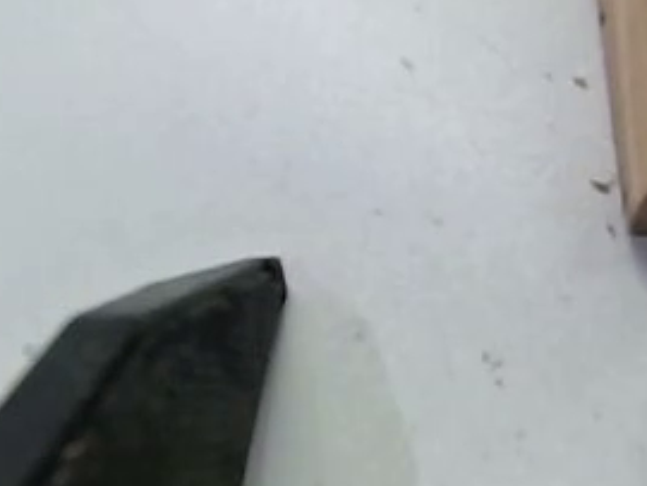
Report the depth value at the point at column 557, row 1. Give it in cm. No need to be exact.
~11 centimeters

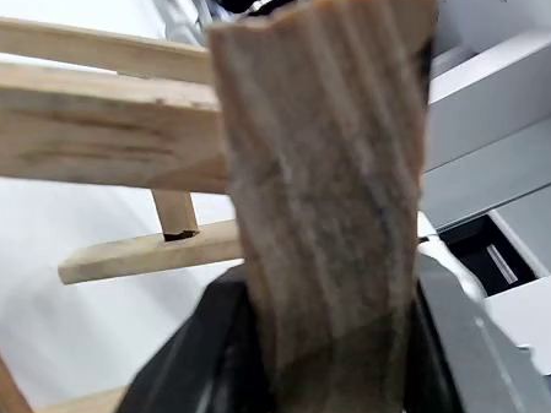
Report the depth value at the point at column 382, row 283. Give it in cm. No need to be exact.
~6 centimeters

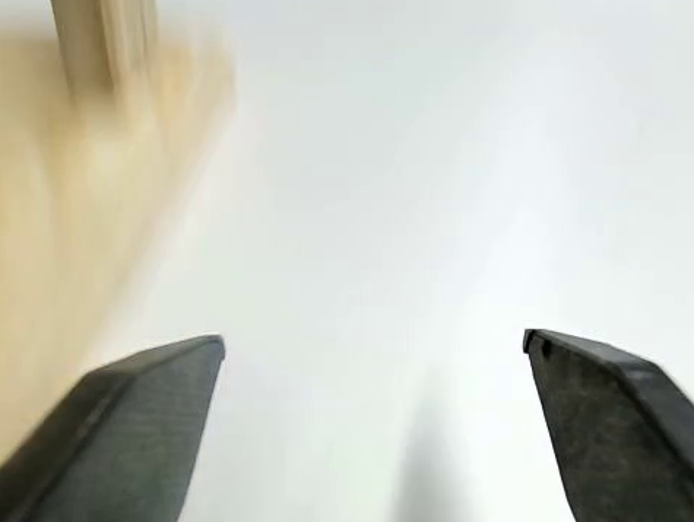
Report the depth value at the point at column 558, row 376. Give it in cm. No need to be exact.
~8 centimeters

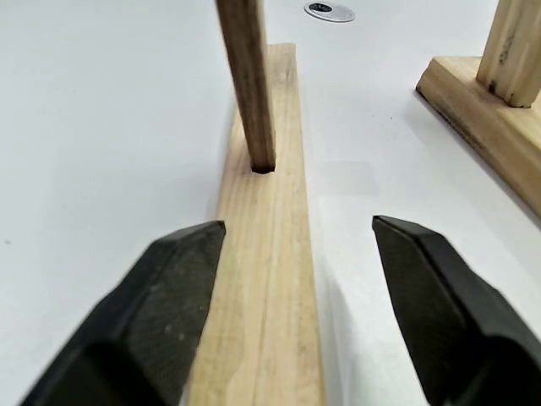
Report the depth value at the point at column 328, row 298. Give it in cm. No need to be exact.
~12 centimeters

